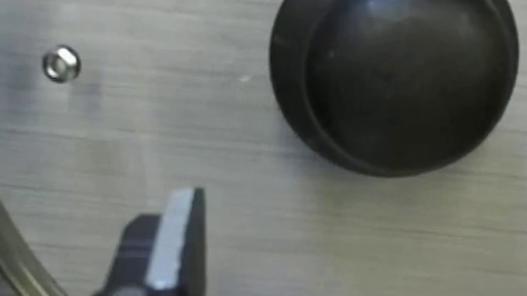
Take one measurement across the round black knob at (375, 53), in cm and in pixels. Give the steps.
True size ~ 5.2 cm
Endpoints: (270, 53), (517, 53)
Size in pixels = 517 - 270 = 247 px
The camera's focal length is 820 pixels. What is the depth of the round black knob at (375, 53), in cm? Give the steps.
Distance = focal length * true size / size in pixels = 820 * 5.2 / 247 = 17.3 cm
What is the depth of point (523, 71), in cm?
22.8
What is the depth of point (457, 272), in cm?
23.8
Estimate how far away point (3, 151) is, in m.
0.238
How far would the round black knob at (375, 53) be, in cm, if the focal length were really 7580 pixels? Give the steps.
Distance = focal length * true size / size in pixels = 7580 * 5.2 / 247 = 159.6 cm
